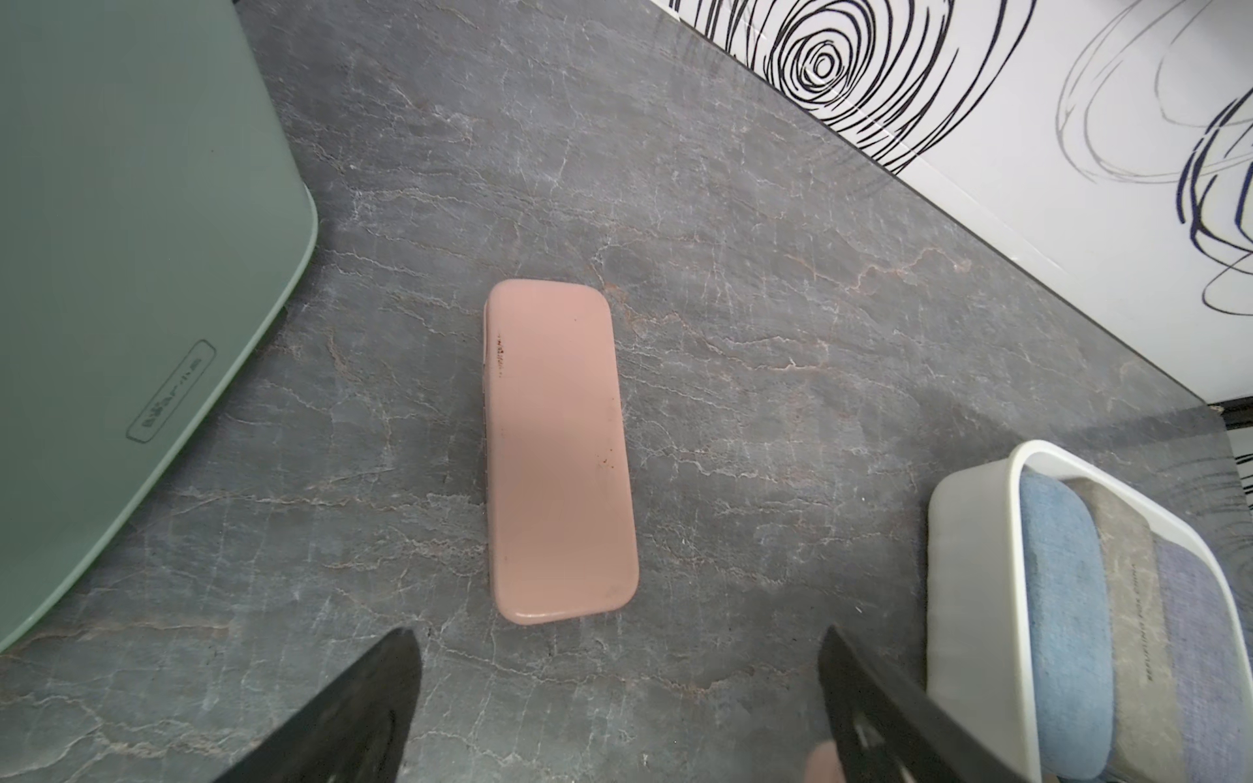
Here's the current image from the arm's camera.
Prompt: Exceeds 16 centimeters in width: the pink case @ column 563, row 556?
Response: Nope

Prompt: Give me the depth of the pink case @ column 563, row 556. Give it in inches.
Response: About 8.1 inches.

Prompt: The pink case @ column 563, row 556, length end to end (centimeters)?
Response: I make the pink case @ column 563, row 556 about 16.1 centimeters.

